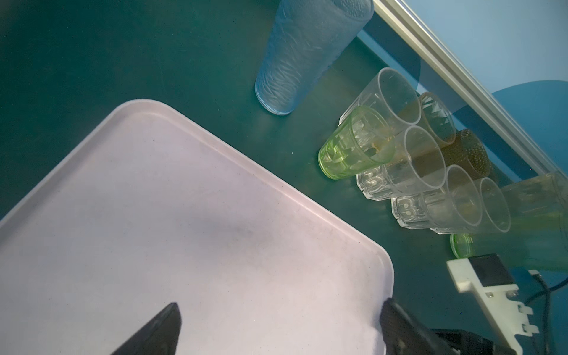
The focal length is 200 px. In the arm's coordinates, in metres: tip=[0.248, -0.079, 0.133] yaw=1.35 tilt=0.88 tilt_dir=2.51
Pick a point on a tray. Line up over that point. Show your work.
Tray: pixel (156, 219)
Spot straight below the gripper: (226, 286)
Offset right in the image ≈ -0.068 m
Offset up in the image ≈ 0.057 m
Image right, in the arm's axes = (cos(yaw), sin(yaw)) = (cos(1.35), sin(1.35)) = (0.219, 0.976)
Image up, in the arm's axes = (-sin(yaw), cos(yaw)) = (-0.976, 0.219)
Move = offset right × image right + offset up × image up = -0.068 × (0.219, 0.976) + 0.057 × (-0.976, 0.219) = (-0.071, -0.054) m
New position = tip + move = (0.248, -0.079) + (-0.071, -0.054) = (0.177, -0.133) m
Distance to move = √((-0.071)² + (-0.054)²) = 0.089 m
Already lined up (within 0.02 m)? 0.089 ≥ 0.02, so no
